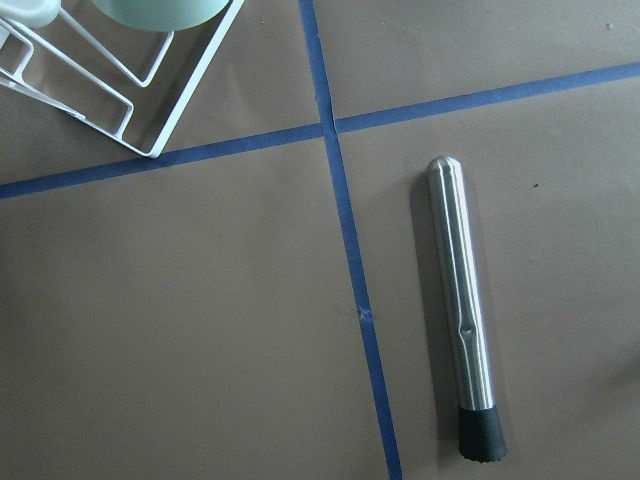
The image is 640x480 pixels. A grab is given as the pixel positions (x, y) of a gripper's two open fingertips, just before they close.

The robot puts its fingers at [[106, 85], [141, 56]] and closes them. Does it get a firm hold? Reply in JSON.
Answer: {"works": true}

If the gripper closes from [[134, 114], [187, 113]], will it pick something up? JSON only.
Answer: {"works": false, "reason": "misses"}

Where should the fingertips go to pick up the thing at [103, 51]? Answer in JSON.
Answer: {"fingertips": [[87, 38], [145, 61]]}

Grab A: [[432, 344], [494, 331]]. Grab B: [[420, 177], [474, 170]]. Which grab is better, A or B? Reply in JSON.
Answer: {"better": "A", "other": "off_balance"}

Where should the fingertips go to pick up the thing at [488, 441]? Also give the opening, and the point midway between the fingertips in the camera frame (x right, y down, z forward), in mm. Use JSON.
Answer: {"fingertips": [[428, 309], [489, 301]], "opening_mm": 44, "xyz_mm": [98, 44, 328]}

